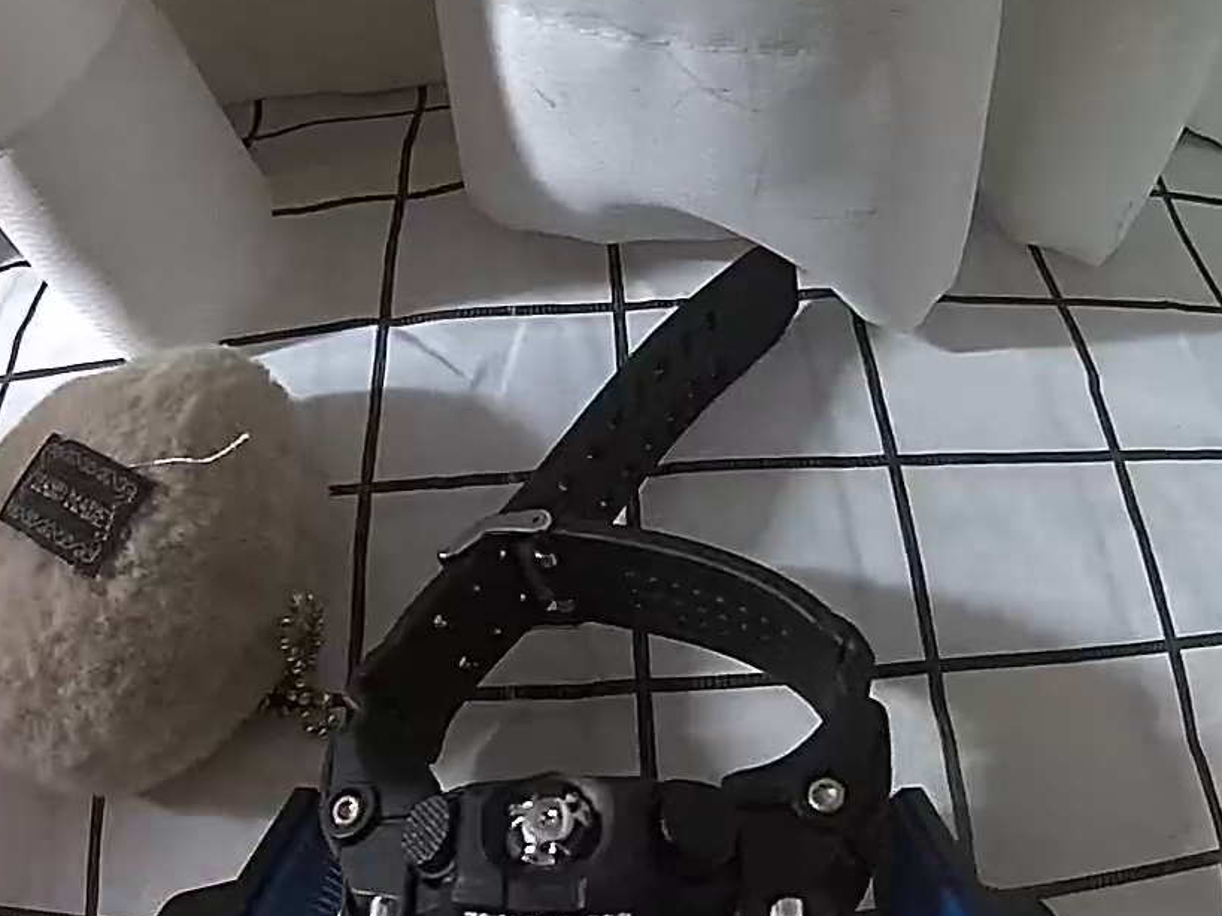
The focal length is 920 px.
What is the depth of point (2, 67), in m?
0.102
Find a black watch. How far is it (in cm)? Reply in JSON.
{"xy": [567, 891], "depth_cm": 9.0}
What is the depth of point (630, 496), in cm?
15.0
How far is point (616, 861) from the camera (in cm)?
9.1
